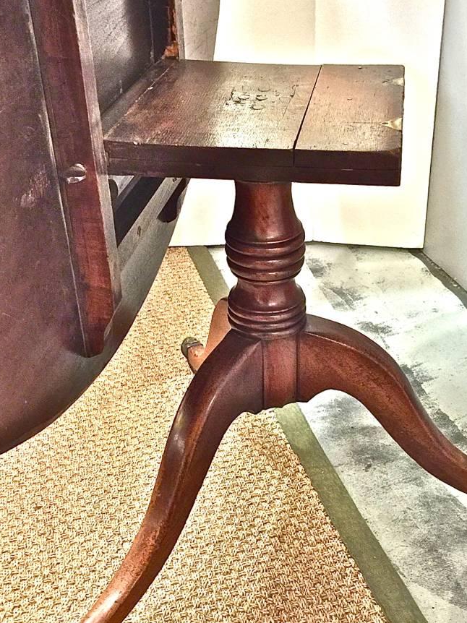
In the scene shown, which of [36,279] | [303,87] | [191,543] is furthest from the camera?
[191,543]

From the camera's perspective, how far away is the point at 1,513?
3.77 feet

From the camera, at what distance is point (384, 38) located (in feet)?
5.52

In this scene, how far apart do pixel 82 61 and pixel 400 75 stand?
429mm

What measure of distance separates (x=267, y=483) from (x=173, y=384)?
315 millimetres

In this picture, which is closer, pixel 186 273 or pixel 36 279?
pixel 36 279

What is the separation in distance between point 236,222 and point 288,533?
0.44 metres

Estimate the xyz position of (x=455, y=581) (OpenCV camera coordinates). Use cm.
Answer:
(28, 34, 101)

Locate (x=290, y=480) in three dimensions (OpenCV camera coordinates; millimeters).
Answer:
(83, 244, 1172)

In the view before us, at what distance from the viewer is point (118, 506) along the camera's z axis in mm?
1150

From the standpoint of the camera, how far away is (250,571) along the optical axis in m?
1.03

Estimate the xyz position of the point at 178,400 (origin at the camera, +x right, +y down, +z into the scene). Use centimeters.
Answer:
(-9, 15, 137)

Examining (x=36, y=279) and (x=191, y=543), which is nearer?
(x=36, y=279)

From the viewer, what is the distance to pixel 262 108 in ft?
2.70

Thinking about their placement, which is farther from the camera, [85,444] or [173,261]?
[173,261]

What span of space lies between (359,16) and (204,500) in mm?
1063

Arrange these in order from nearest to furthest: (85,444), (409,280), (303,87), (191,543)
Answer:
(303,87) < (191,543) < (85,444) < (409,280)

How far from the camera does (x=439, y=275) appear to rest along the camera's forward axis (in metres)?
1.77

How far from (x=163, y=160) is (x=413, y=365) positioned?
2.78 feet

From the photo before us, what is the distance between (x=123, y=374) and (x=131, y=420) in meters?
0.14

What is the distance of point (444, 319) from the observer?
5.25 feet

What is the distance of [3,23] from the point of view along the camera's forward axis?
61 centimetres

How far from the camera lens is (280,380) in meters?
0.97
